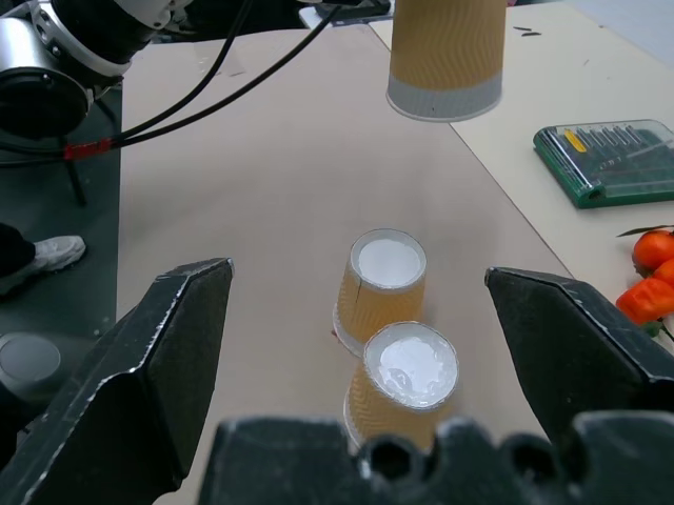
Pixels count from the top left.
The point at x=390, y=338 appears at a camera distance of 24.8 cm.
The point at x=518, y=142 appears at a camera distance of 52.4 cm.
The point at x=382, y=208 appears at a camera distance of 45.0 cm.
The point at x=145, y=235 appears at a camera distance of 40.8 cm.
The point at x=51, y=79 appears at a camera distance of 28.2 cm.
